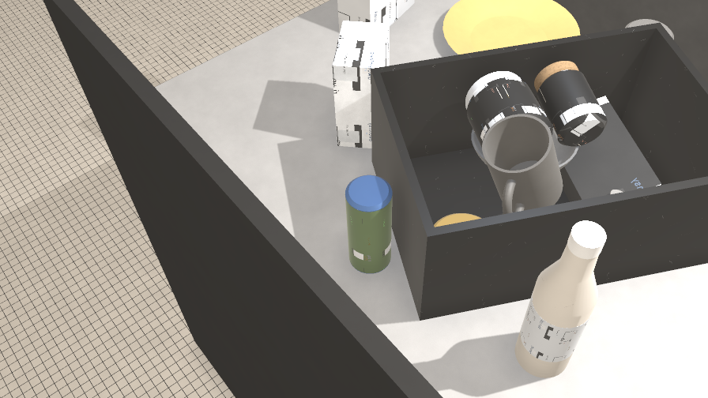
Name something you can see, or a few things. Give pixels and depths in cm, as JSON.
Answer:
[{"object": "can", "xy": [369, 223], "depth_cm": 78.0}, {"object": "bottle", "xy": [561, 304], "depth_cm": 66.2}, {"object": "box", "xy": [355, 78], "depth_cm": 90.0}, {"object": "plate", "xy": [505, 24], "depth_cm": 116.4}]

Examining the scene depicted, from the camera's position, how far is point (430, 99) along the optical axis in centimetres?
90.0

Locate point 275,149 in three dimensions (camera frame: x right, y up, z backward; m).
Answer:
(-0.114, 0.071, -1.004)

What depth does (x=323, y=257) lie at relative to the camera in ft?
2.899

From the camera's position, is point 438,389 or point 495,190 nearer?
point 438,389

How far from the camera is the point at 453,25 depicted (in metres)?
1.145

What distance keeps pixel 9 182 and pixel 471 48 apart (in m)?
1.470

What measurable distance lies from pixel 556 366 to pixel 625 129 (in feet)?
1.077

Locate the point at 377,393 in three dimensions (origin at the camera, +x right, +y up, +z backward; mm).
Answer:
(20, -164, -586)

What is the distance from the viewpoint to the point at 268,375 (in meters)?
1.012

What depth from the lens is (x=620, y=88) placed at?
95.8 cm

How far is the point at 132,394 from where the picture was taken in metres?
1.573

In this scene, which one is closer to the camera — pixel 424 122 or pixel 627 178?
pixel 627 178

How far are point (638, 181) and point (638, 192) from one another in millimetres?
134

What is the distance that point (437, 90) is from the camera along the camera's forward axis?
35.02 inches

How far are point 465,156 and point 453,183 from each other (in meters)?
0.053

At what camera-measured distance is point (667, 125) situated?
89.9 cm
